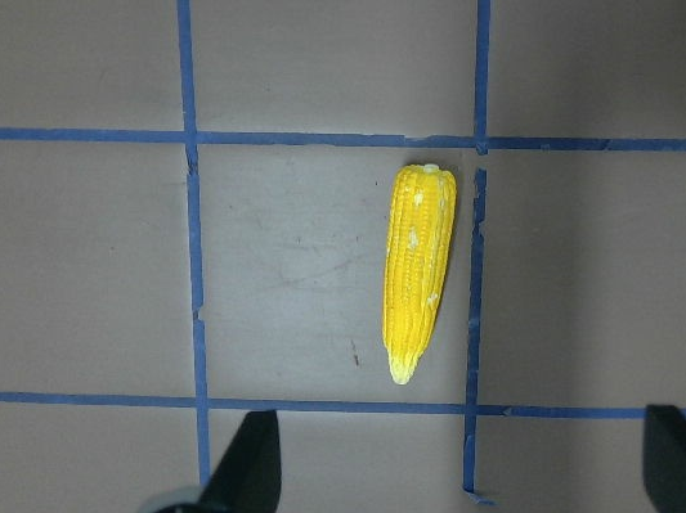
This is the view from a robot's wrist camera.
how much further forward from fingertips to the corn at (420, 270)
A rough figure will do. 12 in.
